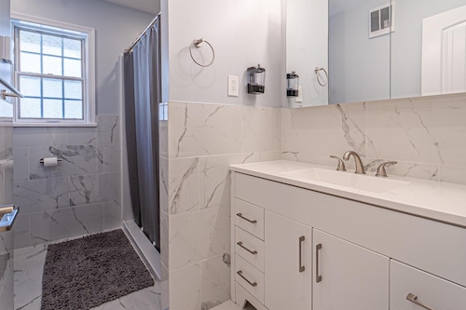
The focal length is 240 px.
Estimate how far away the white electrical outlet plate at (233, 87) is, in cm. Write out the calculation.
Endpoints: (233, 75), (233, 96)
True span ~ 14.2 cm
Apparent span = 96 - 75 = 21 px
Depth = focal length * true span / apparent span = 240 * 14.2 / 21 = 162.3 cm
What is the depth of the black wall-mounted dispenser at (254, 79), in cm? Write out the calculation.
Endpoints: (257, 64), (258, 94)
True span ~ 20.4 cm
Apparent span = sqrt((258 - 257)**2 + (94 - 64)**2) = 30 px
Depth = focal length * true span / apparent span = 240 * 20.4 / 30 = 163.2 cm
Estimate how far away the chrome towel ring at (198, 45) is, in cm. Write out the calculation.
Endpoints: (202, 38), (202, 67)
True span ~ 17.1 cm
Apparent span = 67 - 38 = 29 px
Depth = focal length * true span / apparent span = 240 * 17.1 / 29 = 141.5 cm
